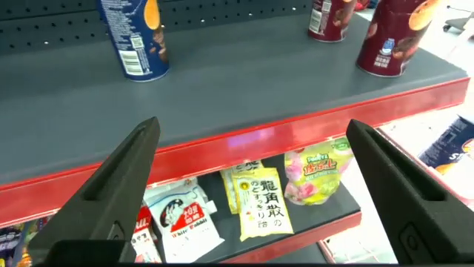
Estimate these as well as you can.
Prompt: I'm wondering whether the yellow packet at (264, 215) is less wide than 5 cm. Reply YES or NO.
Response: NO

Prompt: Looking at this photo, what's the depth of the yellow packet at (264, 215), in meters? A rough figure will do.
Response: 0.61

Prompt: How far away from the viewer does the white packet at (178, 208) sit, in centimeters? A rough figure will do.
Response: 60

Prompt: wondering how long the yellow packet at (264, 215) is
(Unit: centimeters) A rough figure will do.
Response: 18

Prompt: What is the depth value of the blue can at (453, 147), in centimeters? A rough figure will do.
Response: 49

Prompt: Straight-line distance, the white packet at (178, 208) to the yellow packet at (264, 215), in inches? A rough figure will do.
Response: 8

